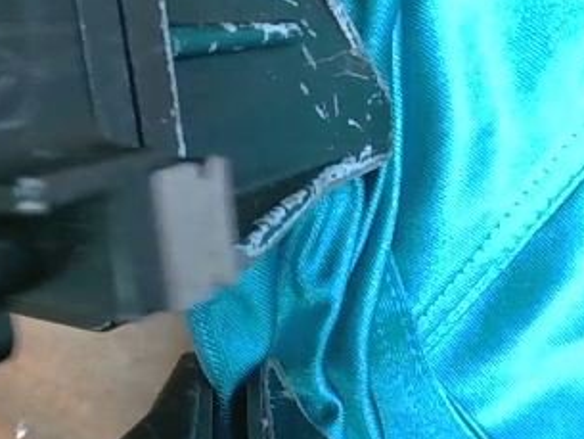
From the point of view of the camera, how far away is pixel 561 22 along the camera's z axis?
0.149m

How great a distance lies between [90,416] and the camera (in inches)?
6.21

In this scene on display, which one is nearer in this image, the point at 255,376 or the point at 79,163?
the point at 79,163

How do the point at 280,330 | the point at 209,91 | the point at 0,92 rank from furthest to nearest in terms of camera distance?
the point at 280,330 → the point at 209,91 → the point at 0,92

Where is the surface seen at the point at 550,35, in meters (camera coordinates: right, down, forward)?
(0.049, -0.035, 0.149)

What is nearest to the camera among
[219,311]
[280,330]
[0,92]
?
[0,92]

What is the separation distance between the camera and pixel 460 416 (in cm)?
15.3

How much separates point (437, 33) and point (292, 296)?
0.187 ft

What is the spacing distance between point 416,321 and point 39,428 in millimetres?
84

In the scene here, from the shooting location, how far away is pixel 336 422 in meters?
0.153

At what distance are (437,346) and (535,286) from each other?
22 millimetres

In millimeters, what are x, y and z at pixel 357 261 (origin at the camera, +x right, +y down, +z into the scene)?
(13, 9, 151)

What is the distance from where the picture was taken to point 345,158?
11.4 cm

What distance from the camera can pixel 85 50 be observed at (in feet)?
0.165

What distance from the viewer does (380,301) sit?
153 mm

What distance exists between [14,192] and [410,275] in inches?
4.55

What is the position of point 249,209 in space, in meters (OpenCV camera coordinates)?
(-0.005, -0.001, 0.088)

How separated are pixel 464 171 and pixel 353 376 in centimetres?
4.6

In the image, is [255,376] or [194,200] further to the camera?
[255,376]

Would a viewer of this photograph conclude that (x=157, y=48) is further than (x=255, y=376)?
No

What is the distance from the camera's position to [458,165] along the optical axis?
0.150 metres

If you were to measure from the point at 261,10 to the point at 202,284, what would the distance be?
4.9cm

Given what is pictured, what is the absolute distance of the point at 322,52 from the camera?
10.8cm
